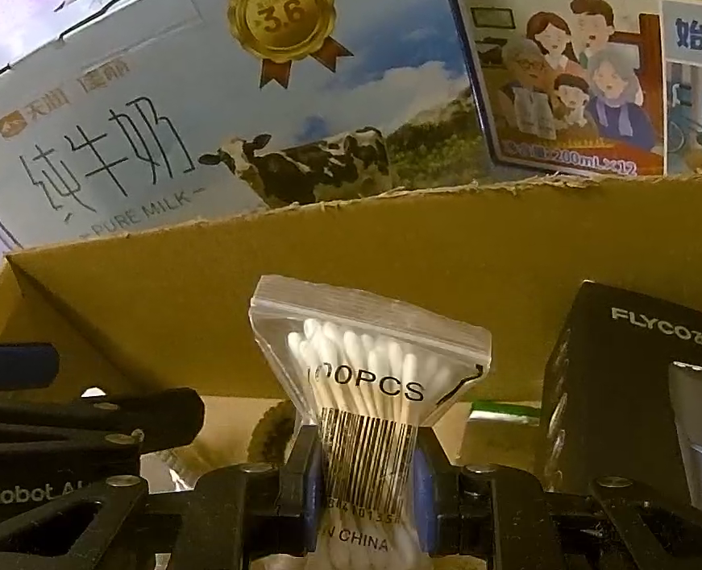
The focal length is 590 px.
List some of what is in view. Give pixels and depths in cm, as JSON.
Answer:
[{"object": "black FLYCO shaver box", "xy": [666, 410], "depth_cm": 14.7}]

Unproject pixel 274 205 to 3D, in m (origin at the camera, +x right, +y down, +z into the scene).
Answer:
(-0.040, -0.042, 0.314)

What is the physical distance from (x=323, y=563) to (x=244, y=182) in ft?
0.709

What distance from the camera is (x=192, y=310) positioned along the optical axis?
0.841ft

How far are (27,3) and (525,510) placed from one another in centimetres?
143.3

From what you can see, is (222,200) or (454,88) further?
(222,200)

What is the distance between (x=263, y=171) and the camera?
298mm

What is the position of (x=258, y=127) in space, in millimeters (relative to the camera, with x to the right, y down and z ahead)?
(-44, -75, 279)

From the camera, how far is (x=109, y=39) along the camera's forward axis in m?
0.237

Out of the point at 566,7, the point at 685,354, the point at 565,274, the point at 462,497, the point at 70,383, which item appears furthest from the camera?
the point at 70,383

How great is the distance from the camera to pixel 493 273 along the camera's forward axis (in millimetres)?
200

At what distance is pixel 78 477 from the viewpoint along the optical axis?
112 mm

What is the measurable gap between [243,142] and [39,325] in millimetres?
136

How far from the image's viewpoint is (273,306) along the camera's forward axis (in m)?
0.150

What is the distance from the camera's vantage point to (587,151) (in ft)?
1.057

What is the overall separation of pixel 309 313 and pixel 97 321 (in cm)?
17.9

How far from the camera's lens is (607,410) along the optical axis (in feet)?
0.489

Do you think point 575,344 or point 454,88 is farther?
point 454,88
